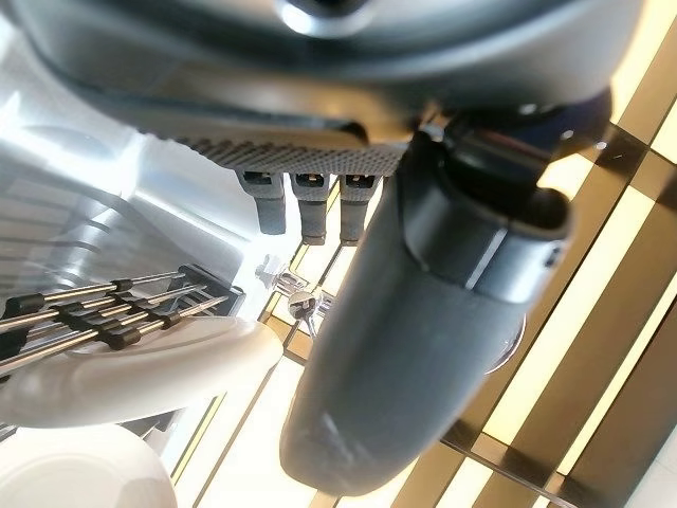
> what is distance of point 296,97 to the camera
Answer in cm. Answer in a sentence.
Judging by eye, point 296,97 is 4.8 centimeters from the camera.
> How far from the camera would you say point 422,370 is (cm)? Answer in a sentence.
The distance between the camera and point 422,370 comes out to 6.4 centimeters.
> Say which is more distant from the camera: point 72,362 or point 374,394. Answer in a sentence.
Of point 72,362 and point 374,394, the one with the larger depth is point 72,362.
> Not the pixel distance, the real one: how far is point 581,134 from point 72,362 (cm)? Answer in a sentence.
The real-world distance between point 581,134 and point 72,362 is approximately 27.6 centimeters.
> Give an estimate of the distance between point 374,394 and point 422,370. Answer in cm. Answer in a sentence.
The real-world distance between point 374,394 and point 422,370 is approximately 1.2 centimeters.
